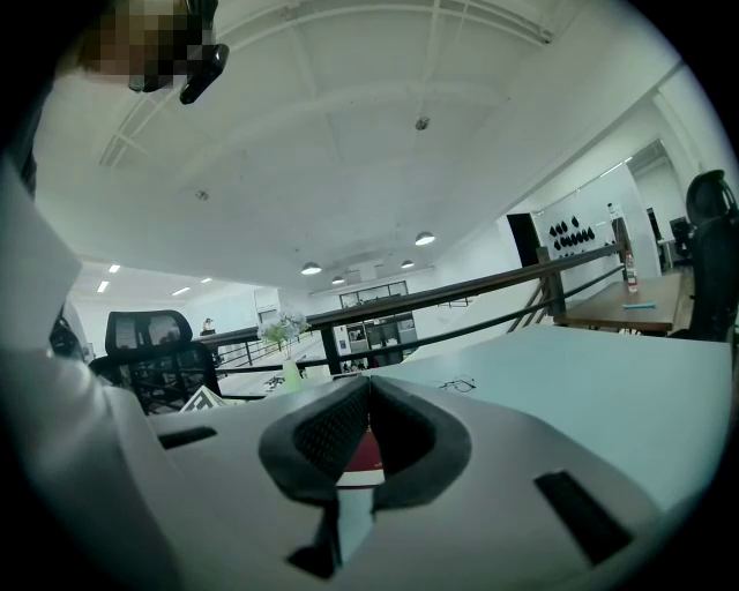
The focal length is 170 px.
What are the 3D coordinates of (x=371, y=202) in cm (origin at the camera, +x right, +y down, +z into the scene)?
(3.0, -197.8, 358.4)

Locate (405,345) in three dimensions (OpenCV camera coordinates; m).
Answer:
(0.175, 0.260, 0.820)

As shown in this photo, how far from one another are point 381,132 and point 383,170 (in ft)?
2.516

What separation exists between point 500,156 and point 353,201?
2.855 metres

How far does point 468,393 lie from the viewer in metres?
0.361

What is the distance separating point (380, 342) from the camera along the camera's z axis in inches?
293.66

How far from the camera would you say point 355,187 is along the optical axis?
10.185 feet

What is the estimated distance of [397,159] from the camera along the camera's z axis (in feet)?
8.611

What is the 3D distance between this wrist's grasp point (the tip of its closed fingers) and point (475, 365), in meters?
0.552

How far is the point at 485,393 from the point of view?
337mm

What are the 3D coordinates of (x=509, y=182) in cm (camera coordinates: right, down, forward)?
(220.7, -173.0, 204.0)

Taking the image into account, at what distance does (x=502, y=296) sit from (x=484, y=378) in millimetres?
2340

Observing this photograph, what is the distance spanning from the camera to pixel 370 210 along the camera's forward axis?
381.2 cm

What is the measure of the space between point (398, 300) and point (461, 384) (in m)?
0.454

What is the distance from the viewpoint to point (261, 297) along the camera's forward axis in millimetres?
5259

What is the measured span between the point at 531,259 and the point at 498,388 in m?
4.290

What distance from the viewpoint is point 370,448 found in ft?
0.757

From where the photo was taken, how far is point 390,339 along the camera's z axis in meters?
7.406

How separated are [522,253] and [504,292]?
185.4 cm
